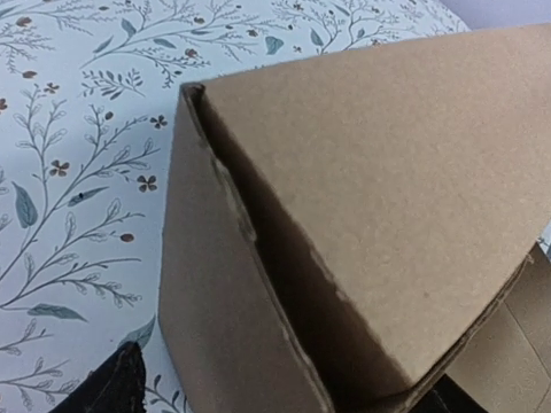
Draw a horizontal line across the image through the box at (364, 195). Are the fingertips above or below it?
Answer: below
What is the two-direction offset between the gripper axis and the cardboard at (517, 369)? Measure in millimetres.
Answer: right 214 mm, then down 182 mm
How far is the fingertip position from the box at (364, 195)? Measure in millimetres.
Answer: ~57 mm
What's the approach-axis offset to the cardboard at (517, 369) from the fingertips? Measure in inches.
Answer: ~3.9 in
